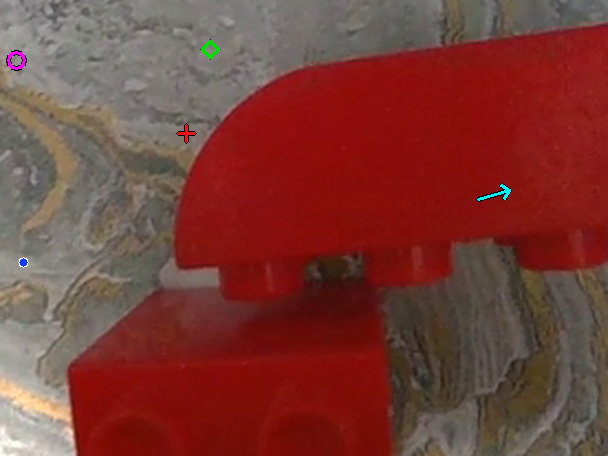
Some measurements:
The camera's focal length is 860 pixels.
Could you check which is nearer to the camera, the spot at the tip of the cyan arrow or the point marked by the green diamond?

The spot at the tip of the cyan arrow.

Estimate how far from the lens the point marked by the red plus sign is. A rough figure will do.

~118 mm.

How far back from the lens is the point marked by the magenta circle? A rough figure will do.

~118 mm.

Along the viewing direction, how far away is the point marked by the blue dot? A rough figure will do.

~122 mm.

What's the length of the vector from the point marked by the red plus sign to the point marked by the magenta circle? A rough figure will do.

~27 mm.

